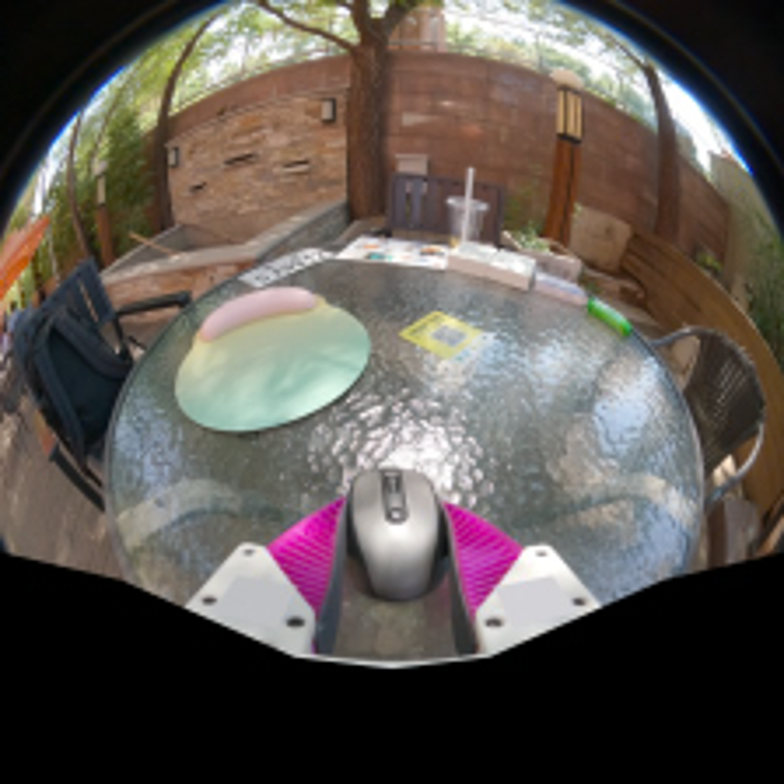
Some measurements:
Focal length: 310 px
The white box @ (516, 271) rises 3cm from the tabletop.
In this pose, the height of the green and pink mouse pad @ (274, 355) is 2cm.
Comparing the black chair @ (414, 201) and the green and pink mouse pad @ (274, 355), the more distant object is the black chair.
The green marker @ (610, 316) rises 2cm from the tabletop.
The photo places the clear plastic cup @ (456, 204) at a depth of 53cm.
